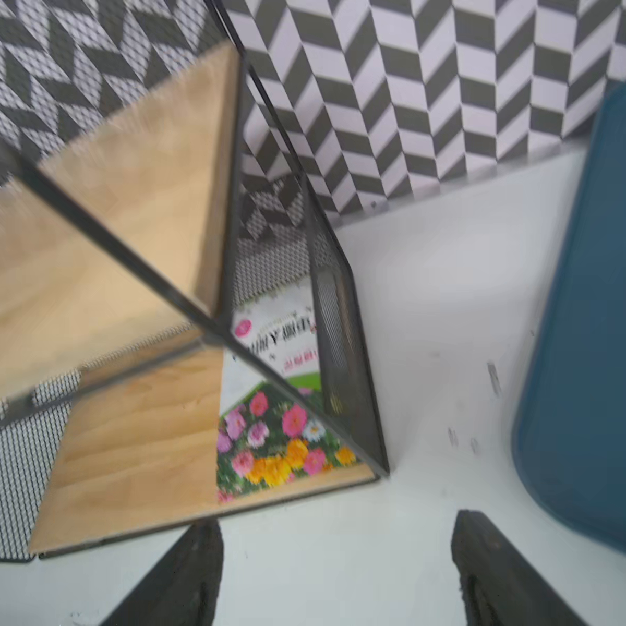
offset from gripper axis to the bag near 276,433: left by 1.9cm, down by 7.5cm
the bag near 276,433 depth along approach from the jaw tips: 11.1cm
